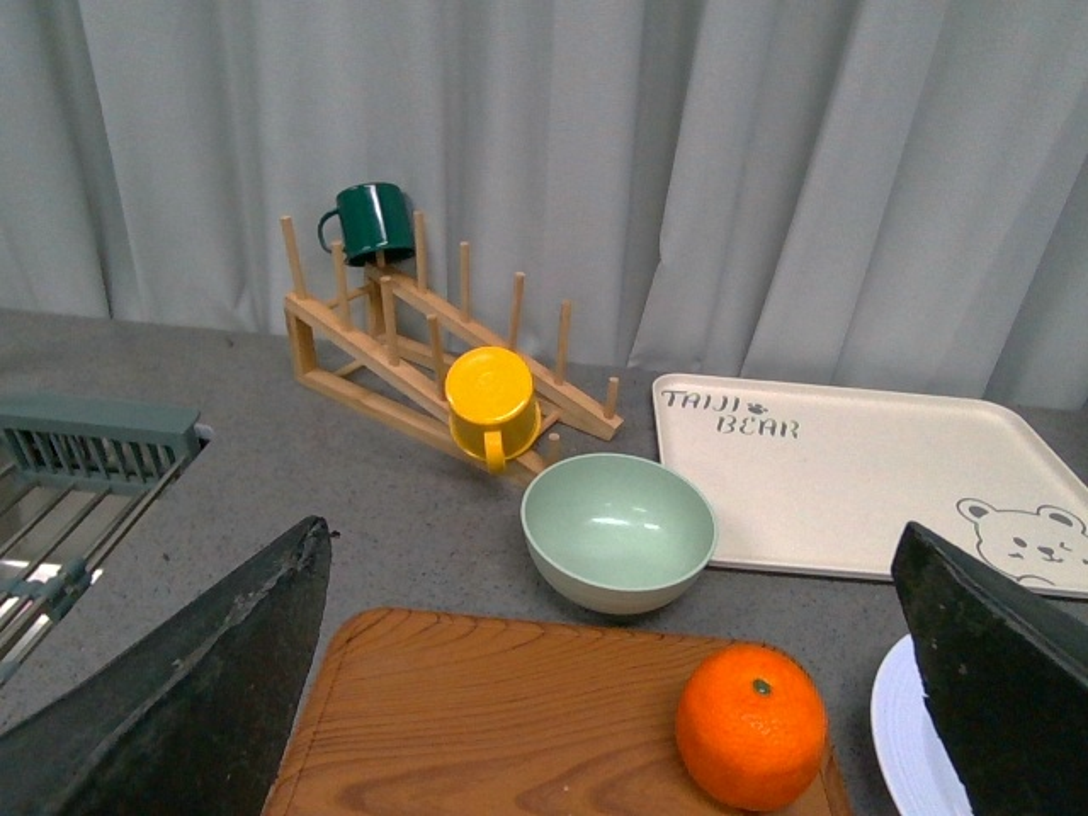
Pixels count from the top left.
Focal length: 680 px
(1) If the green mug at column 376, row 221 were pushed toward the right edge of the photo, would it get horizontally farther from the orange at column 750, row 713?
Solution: no
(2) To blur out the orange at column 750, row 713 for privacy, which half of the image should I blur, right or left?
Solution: right
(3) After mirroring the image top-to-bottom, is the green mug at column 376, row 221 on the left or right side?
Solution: left
